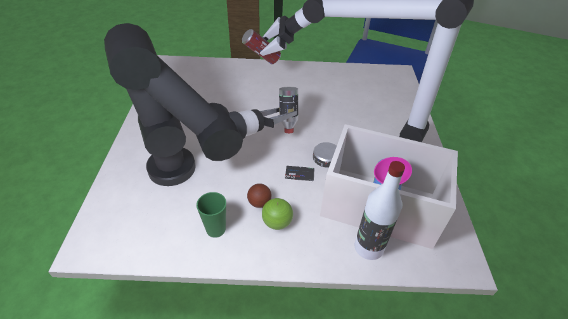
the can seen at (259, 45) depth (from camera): 122 centimeters
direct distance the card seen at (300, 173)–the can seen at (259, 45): 43 centimeters
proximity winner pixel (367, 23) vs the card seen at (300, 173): The card seen at (300, 173)
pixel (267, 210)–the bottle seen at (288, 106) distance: 34 centimeters
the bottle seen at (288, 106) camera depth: 114 centimeters
